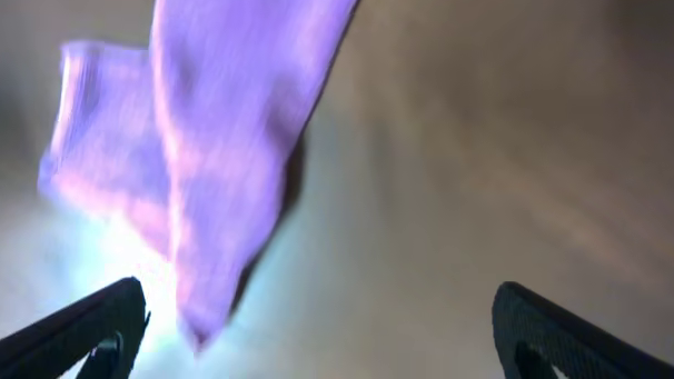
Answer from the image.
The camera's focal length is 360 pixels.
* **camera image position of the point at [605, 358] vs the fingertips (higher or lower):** lower
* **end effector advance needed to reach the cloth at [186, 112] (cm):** 16.6
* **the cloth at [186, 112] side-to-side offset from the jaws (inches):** left: 3.4
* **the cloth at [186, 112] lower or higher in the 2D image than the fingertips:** higher
